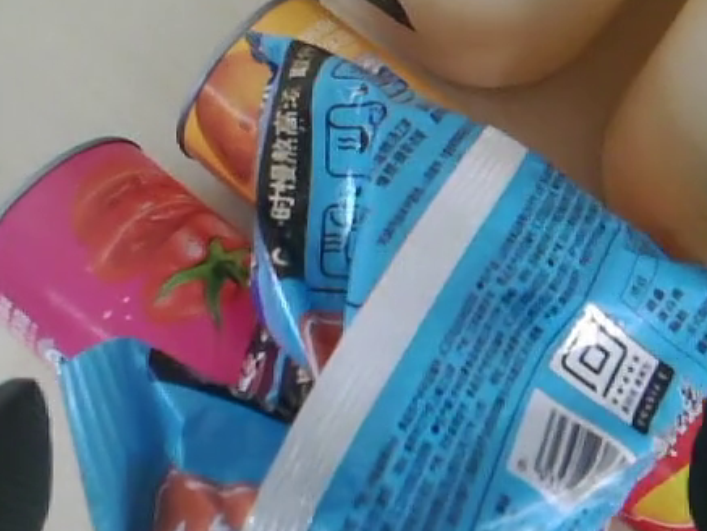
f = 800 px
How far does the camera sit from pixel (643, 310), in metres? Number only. 0.140
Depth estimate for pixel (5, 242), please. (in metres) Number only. 0.203
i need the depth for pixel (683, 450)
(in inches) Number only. 7.9
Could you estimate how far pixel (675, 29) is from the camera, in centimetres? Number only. 19.7
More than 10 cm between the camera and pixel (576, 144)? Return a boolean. true
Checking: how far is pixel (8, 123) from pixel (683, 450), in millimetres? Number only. 248
